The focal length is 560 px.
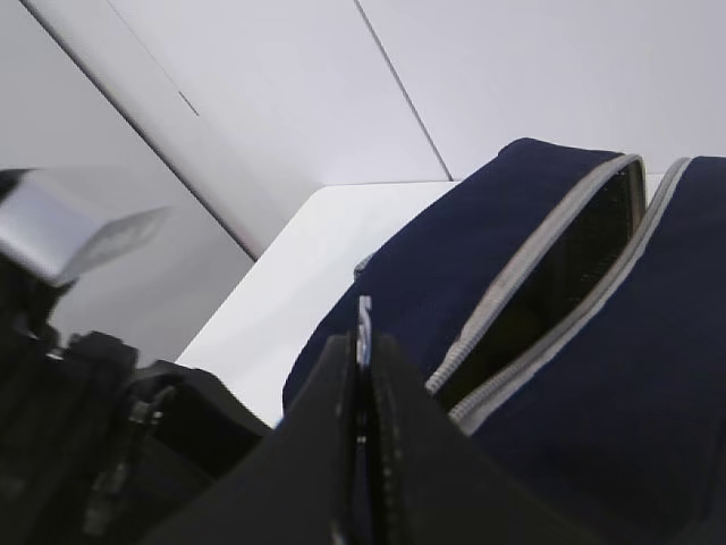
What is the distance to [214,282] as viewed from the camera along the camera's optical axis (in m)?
1.232

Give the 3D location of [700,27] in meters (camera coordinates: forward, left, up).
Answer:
(0.393, -0.235, 0.157)

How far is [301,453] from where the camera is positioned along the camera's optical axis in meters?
0.075

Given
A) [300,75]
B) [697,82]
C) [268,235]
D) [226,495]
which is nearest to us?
[226,495]

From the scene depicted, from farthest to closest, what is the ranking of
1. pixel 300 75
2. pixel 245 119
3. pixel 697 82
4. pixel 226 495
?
pixel 245 119 → pixel 300 75 → pixel 697 82 → pixel 226 495

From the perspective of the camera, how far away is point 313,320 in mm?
641

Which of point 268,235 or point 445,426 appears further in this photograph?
point 268,235

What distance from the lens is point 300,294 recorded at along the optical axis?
2.274ft

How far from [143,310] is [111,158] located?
0.999ft

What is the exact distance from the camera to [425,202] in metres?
0.689

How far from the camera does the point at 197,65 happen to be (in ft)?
2.576

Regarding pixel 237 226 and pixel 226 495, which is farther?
pixel 237 226

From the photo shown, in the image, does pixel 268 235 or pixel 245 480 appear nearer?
pixel 245 480

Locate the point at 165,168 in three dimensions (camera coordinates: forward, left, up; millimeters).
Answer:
(1107, 397, 164)

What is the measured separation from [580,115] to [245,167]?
0.602m

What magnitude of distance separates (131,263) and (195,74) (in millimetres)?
449

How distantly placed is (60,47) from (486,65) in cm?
76.9

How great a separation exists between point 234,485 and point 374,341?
0.048 metres

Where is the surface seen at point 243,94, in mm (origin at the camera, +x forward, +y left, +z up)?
(788, 173, 221)

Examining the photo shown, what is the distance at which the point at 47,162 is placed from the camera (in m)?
0.950

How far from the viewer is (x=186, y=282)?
46.45 inches

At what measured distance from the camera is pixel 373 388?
0.308 ft

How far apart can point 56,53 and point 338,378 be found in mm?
1040
